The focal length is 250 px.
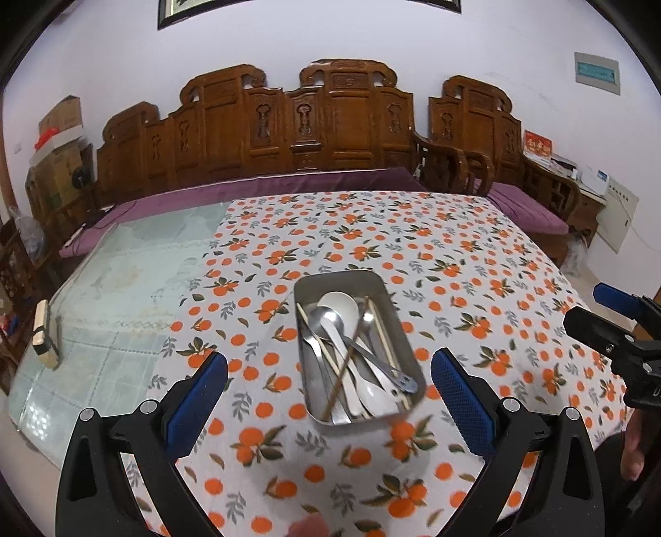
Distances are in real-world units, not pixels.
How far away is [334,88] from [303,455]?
57.76 inches

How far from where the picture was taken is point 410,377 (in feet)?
0.86

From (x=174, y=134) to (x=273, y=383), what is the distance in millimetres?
1536

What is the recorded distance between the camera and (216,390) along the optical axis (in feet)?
0.31

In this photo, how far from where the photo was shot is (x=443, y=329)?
34.0 cm

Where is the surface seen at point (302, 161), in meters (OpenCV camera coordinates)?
(-0.148, -0.633, 1.236)

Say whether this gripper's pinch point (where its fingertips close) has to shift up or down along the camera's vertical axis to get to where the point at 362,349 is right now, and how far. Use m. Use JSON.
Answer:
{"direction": "down", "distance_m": 0.047}

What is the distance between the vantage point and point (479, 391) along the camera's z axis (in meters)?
0.08

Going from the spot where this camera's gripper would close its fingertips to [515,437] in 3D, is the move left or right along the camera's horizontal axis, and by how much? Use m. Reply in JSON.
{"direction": "right", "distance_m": 0.055}

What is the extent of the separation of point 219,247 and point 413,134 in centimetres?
116.0

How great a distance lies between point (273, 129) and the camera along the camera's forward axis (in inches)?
45.41

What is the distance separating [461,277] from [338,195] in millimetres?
430

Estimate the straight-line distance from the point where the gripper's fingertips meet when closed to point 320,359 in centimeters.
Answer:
18.6

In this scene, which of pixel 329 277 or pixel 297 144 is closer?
pixel 329 277

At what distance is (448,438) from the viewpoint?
0.728 feet

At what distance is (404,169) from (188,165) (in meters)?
1.22

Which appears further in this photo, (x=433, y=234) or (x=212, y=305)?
(x=433, y=234)

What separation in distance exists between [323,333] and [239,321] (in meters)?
0.14

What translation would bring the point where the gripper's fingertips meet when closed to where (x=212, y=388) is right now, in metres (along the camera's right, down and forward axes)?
(-0.050, 0.011, -0.038)

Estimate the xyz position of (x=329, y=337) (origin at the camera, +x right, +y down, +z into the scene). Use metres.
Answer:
(-0.001, 0.070, 0.311)

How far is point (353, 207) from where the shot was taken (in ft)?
2.10

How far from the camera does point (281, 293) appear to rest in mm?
406

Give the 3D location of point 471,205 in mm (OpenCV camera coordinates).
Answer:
(441, -237, 683)

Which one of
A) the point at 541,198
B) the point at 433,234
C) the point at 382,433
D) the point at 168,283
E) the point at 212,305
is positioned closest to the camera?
the point at 382,433

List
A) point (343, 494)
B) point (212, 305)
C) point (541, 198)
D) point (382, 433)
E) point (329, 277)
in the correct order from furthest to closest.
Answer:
point (541, 198) > point (212, 305) > point (329, 277) > point (382, 433) > point (343, 494)

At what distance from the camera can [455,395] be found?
85 mm

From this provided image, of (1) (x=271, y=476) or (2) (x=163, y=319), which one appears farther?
(2) (x=163, y=319)
